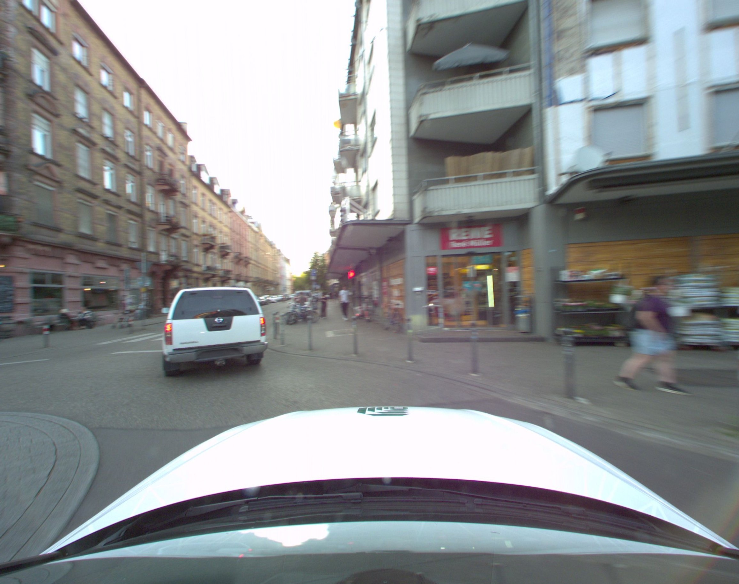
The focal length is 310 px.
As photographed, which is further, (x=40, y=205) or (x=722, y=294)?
(x=40, y=205)

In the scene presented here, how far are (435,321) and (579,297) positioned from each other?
12.6ft

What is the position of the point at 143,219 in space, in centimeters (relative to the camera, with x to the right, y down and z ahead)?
(-1781, -566, 2500)

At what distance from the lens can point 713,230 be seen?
22.3 feet

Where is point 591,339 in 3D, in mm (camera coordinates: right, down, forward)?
(5454, 1154, 7409)

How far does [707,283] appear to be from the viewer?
681 centimetres

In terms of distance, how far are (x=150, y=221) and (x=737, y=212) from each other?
32.7m

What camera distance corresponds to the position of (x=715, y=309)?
6.82 metres

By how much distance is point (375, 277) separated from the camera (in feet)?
49.7

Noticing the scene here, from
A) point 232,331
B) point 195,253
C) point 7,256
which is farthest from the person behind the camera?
point 195,253

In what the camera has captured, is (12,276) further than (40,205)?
No

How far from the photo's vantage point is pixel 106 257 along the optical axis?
20618mm

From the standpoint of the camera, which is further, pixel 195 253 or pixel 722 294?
pixel 195 253

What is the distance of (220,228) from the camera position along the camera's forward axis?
1775 inches

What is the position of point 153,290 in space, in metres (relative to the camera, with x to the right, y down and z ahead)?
(-18.11, -0.14, 26.69)

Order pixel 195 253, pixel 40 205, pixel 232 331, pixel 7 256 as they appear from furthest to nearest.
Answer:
pixel 195 253 > pixel 40 205 > pixel 7 256 > pixel 232 331

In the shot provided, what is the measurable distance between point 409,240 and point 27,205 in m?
18.5

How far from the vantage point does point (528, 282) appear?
8.58 metres

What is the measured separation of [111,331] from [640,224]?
22429 mm

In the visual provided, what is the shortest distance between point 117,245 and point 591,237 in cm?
2686

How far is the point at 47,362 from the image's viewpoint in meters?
8.45

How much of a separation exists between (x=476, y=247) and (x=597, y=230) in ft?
9.73

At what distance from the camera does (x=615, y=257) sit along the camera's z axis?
24.2 ft
